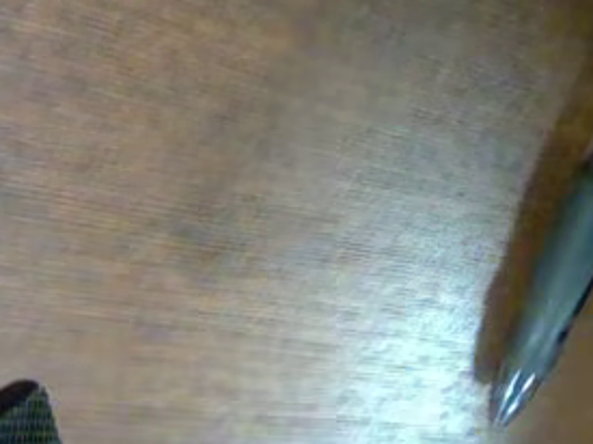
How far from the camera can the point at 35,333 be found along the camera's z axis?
0.415 ft

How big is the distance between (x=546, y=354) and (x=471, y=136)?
0.145 ft

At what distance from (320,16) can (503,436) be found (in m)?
0.100

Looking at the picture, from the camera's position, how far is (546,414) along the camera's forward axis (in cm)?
14.8

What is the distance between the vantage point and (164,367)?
0.133 metres

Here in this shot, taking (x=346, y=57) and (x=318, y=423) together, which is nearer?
(x=346, y=57)

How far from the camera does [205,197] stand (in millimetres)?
115

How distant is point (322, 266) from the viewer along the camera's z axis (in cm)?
12.3

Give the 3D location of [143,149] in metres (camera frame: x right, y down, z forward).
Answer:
(-0.023, -0.011, 0.110)

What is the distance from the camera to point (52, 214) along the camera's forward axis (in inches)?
4.53

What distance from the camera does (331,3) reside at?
9.9cm

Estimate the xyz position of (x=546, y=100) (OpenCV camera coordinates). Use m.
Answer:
(0.041, -0.020, 0.109)

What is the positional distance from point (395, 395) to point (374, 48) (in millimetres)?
71

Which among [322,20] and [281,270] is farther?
[281,270]

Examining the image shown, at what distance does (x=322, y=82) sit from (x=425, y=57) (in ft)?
0.053

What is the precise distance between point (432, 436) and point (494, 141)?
0.223 feet

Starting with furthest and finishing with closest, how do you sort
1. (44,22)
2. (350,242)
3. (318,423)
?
1. (318,423)
2. (350,242)
3. (44,22)

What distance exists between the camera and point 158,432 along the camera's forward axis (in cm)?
14.1

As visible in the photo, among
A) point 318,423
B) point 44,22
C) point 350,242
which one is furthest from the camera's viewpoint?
point 318,423

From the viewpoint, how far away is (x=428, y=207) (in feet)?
0.389

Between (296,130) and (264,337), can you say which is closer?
(296,130)

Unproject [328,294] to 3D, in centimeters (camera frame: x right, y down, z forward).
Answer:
(0.6, 1.3, 12.7)

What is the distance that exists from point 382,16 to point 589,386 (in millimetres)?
93
